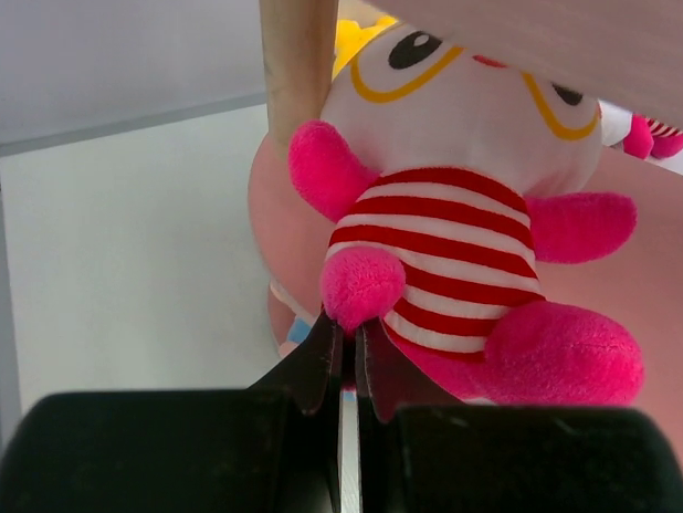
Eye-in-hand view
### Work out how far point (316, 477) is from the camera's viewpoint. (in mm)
approx. 59 millimeters

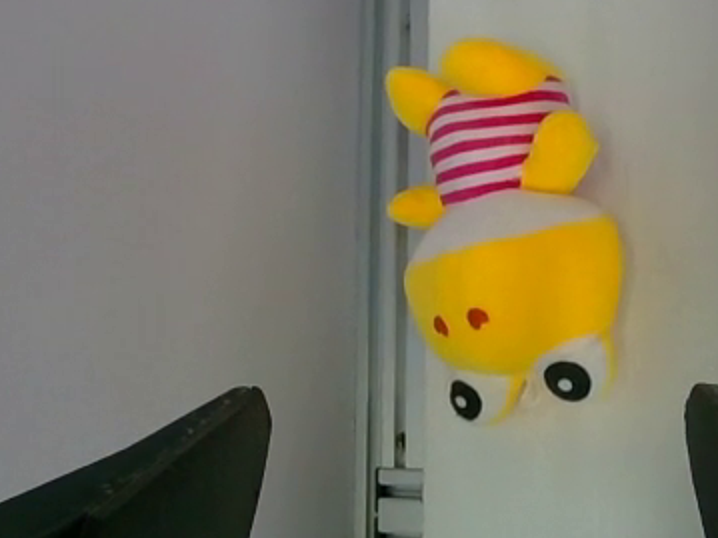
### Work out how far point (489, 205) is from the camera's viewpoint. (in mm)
approx. 383 millimeters

